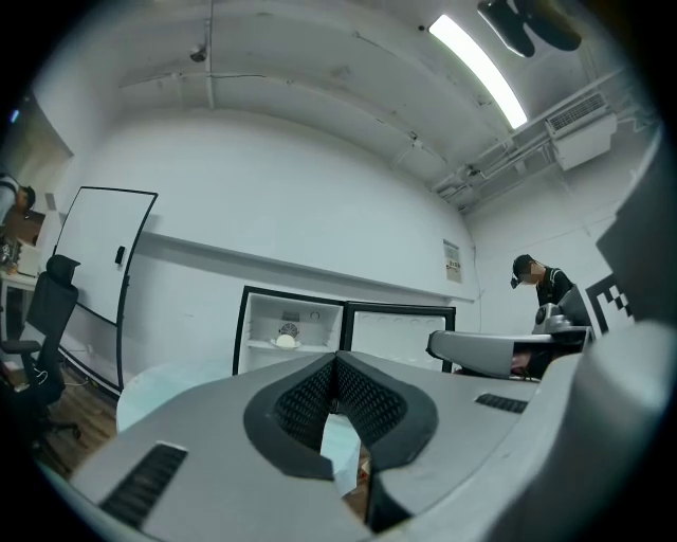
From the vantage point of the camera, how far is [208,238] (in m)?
0.890

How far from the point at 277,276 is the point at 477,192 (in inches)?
118.63

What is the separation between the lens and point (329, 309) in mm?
663

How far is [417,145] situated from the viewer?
1377 mm

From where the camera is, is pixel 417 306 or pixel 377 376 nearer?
pixel 377 376

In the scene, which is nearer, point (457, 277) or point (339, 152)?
point (339, 152)

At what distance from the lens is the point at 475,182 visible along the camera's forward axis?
1734 mm

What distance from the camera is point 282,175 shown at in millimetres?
1182

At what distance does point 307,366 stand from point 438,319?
0.566m

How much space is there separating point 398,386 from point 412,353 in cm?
54.7

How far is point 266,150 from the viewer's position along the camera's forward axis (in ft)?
3.823

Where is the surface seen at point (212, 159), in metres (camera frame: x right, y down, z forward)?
(-1.064, -0.945, 0.965)

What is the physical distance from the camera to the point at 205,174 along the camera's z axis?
931 mm

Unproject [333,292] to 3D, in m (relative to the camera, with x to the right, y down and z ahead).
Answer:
(-0.043, 0.170, 1.283)

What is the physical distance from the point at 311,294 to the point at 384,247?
77.9 cm

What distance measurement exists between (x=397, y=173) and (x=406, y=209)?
554 millimetres

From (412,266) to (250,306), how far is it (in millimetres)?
1458

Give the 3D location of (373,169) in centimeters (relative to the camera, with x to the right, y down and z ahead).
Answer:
(39.8, -116.4, 162.5)

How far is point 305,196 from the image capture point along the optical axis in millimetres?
1220

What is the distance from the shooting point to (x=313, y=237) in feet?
3.875

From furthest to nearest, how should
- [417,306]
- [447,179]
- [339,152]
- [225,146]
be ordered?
1. [447,179]
2. [339,152]
3. [225,146]
4. [417,306]

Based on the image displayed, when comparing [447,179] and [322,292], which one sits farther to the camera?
[447,179]

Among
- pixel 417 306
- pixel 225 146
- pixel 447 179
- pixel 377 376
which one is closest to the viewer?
pixel 377 376
